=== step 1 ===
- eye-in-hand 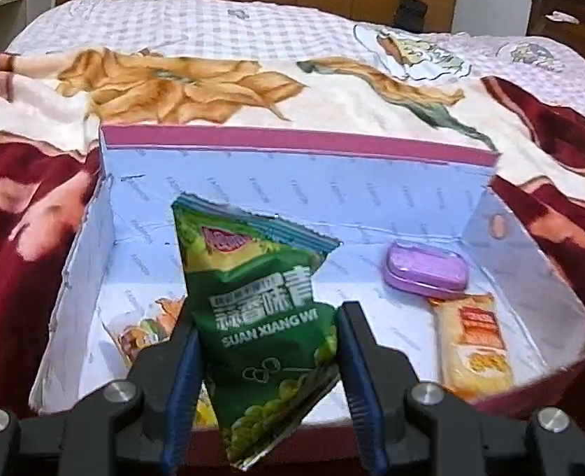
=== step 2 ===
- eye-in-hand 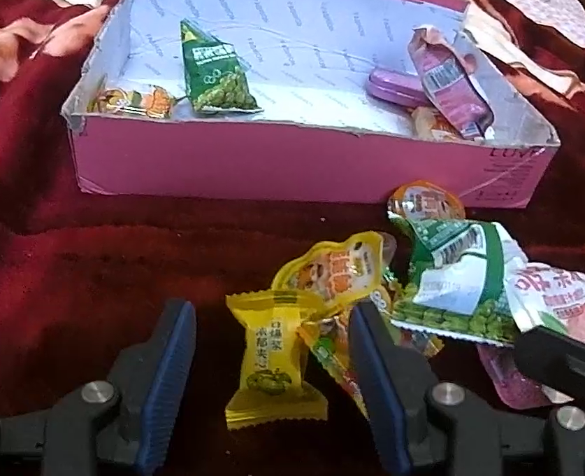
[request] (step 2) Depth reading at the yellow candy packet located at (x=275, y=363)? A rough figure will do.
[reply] 13 cm
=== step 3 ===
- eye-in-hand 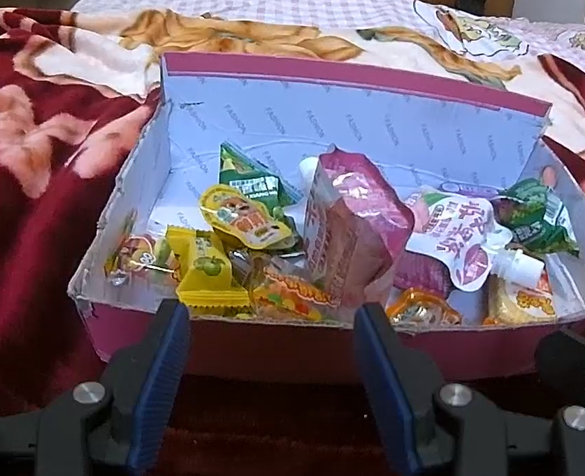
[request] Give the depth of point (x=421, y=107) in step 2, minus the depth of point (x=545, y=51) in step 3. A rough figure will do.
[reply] -55 cm
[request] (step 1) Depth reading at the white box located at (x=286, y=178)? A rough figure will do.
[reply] 27 cm
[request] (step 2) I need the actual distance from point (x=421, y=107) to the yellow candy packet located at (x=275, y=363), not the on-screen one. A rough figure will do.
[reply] 22 cm
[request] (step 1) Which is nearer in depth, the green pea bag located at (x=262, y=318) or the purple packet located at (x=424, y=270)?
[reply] The green pea bag
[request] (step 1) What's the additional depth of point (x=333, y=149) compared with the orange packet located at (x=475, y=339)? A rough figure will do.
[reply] 4 cm
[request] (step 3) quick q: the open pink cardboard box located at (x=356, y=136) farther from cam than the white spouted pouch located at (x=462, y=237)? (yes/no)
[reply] Yes
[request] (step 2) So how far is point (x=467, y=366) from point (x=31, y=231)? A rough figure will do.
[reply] 20 cm
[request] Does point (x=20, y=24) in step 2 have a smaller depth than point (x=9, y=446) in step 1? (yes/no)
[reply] No
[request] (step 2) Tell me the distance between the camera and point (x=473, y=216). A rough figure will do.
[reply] 24 cm
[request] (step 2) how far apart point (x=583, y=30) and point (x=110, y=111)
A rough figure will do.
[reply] 126 cm
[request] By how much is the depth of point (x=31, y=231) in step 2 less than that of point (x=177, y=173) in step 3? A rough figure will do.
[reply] 13 cm
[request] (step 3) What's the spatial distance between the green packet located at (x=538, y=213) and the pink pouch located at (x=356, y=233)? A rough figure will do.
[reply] 14 cm
